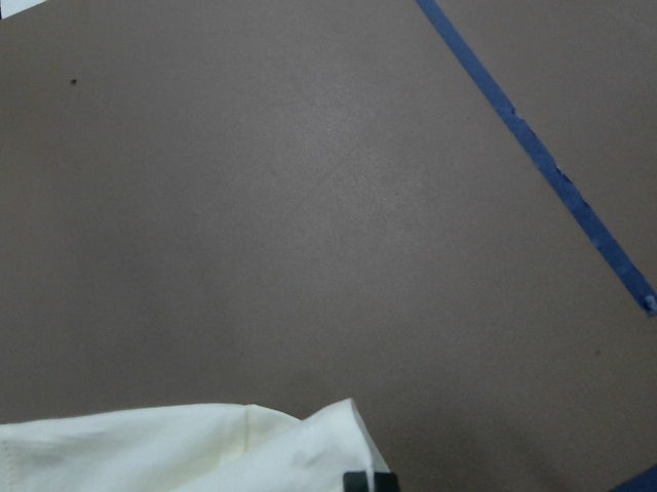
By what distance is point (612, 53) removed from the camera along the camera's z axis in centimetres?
26.6

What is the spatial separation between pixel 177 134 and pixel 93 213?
0.064m

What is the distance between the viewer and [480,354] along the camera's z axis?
8.53 inches

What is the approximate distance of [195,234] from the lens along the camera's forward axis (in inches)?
9.90

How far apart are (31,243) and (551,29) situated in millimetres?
318

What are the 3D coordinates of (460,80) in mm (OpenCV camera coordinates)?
(74, -93, 269)

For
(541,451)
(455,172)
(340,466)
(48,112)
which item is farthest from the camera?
(48,112)

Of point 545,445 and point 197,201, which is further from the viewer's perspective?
point 197,201

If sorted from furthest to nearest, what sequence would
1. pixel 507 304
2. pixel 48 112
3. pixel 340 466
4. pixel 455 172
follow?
pixel 48 112
pixel 455 172
pixel 507 304
pixel 340 466

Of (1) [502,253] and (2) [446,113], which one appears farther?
(2) [446,113]

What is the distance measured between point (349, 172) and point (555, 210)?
0.106 meters

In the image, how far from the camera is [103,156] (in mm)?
274

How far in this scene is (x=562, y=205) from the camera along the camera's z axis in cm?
23.8

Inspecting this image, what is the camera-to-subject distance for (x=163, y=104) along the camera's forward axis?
0.928 feet

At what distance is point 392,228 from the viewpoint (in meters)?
0.242

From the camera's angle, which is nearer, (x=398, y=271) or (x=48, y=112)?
(x=398, y=271)

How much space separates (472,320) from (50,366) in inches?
8.12

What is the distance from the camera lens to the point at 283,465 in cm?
18.2

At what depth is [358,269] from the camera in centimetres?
23.6

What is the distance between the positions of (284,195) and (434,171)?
8.1 cm

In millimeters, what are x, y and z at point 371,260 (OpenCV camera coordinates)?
(21, 8, 237)

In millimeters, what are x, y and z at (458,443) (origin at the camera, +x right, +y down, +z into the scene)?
(55, 86, 205)

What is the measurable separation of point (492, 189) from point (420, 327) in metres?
0.082
